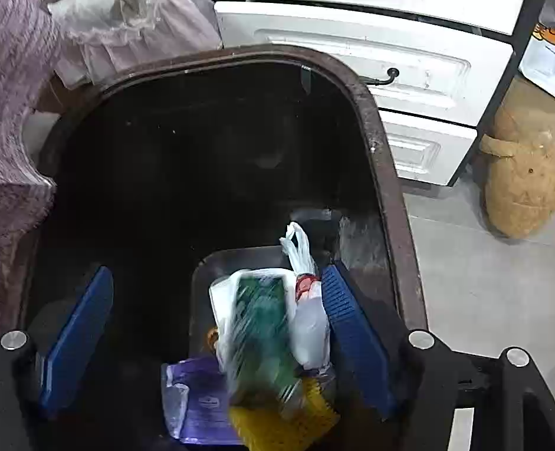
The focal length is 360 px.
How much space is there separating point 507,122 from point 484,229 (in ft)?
0.80

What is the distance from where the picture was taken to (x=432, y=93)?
0.50 metres

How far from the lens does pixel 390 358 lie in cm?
8.0

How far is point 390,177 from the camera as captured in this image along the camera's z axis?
0.572 ft

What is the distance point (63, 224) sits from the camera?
20.5cm

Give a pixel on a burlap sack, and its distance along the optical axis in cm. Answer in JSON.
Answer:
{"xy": [525, 167], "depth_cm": 55.4}

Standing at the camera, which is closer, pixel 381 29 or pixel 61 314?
pixel 61 314

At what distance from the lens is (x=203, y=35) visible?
0.48m

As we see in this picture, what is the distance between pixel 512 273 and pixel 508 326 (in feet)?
0.37

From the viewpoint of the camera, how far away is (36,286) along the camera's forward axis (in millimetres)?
172

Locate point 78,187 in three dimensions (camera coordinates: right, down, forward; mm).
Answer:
(-136, -23, 222)

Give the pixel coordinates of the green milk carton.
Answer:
(259,344)

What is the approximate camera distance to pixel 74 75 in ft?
1.87

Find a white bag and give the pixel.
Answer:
[306, 315]

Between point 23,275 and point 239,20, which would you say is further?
point 239,20

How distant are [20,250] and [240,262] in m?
0.32

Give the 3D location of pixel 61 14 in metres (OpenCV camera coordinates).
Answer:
(-0.362, -0.357, 0.462)

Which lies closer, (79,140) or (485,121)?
(79,140)

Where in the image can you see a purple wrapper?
[197,403]

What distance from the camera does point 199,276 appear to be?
464 mm

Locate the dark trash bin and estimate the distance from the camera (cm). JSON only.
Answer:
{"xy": [389, 185], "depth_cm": 17.2}

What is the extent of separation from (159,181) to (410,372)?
0.29 meters
